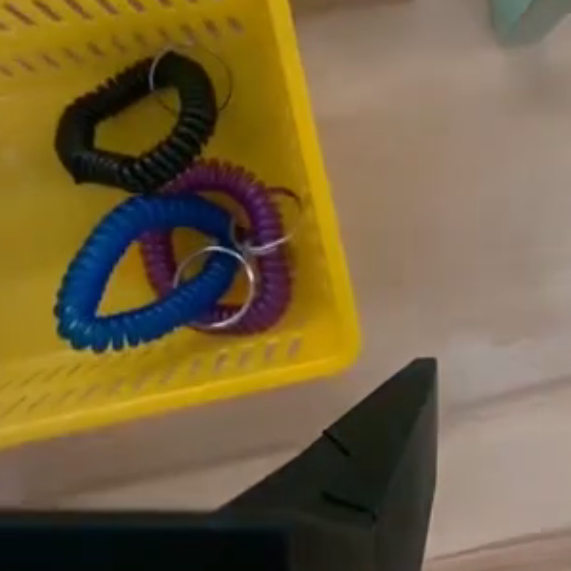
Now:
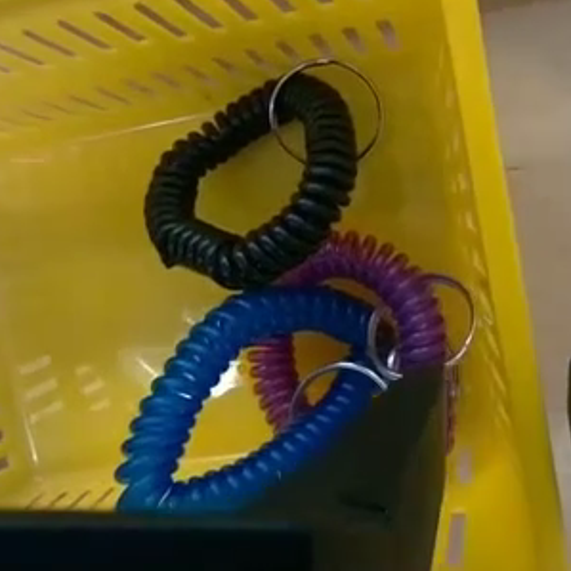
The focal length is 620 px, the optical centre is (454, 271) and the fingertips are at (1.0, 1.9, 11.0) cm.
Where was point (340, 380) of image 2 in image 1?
[211, 260]
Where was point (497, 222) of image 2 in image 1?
[314, 157]
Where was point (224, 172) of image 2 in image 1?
[110, 123]
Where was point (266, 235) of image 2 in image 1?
[157, 152]
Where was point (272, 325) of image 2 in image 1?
[159, 216]
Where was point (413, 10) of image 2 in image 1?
[253, 10]
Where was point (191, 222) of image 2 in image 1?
[94, 151]
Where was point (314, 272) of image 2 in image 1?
[187, 184]
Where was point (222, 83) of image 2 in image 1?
[110, 56]
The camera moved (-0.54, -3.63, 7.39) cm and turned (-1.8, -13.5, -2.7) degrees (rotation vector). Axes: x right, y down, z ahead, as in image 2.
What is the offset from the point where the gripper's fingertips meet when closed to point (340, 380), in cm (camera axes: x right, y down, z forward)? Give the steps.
In image 1: (211, 260)
Lens distortion: small
Corrected for the turn = (211, 260) rotated by (1.8, 13.5, 2.7) degrees = (369, 234)
Disparity in y = 234 - 380 = -146 px
Pixels from centre = 234 - 271 = -37 px
Depth = (focal length * move down - pixels from centre * move ahead) / disparity = (620 * (-3.63) - (-37) * 7.39) / (-146) = (-2250.6 - (-273.43)) / (-146) = -1977.17 / (-146) = 13.5 cm
Right of the camera = (x - centre x) * depth / focal length = (340 - 454) * 13.5 / 620 = -2.5 cm
Down from the camera = (y - centre y) * depth / focal length = (380 - 271) * 13.5 / 620 = 2.4 cm
Offset = (right, down, depth) - fingertips = (-2.5, 2.4, 13.5) - (1.0, 1.9, 11.0) = (-3.5, 0.5, 2.5) cm
Would closing now pinch that exact spot? no
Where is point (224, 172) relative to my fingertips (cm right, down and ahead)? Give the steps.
In image 1: (110, 123)
Lens distortion: small
Corrected for the turn = (110, 123) rotated by (1.8, 13.5, 2.7) degrees = (287, 105)
Disparity in y = 105 - 172 = -67 px
Pixels from centre = 105 - 271 = -166 px
Depth = (focal length * move down - pixels from centre * move ahead) / disparity = (620 * (-3.63) - (-166) * 7.39) / (-67) = (-2250.6 - (-1226.74)) / (-67) = -1023.86 / (-67) = 15.3 cm
Right of the camera = (x - centre x) * depth / focal length = (224 - 454) * 15.3 / 620 = -5.7 cm
Down from the camera = (y - centre y) * depth / focal length = (172 - 271) * 15.3 / 620 = -2.4 cm
Offset = (right, down, depth) - fingertips = (-5.7, -2.4, 15.3) - (1.0, 1.9, 11.0) = (-6.7, -4.3, 4.3) cm
Would closing now pinch that exact spot? no
